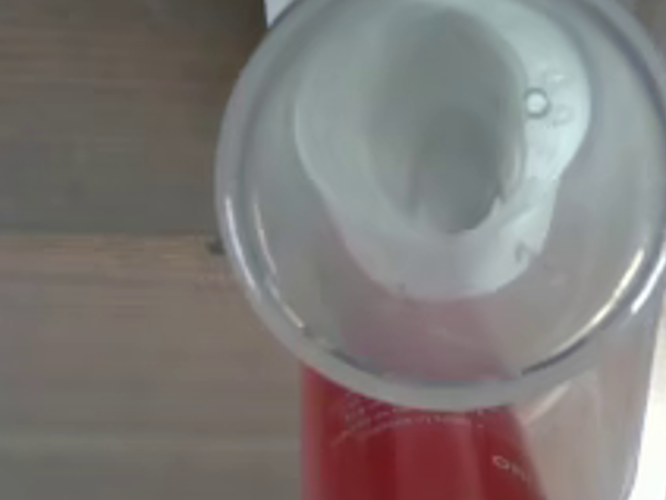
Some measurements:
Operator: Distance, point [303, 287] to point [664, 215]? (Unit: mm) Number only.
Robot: 23
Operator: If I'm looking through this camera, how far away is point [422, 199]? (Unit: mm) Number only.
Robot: 63
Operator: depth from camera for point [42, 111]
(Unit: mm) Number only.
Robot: 215
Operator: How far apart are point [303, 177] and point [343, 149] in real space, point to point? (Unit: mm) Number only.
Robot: 3
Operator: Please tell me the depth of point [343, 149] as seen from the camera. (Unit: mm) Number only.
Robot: 62
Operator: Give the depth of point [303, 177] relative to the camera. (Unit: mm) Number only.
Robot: 62
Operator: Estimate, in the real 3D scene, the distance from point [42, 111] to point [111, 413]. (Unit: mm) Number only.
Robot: 72
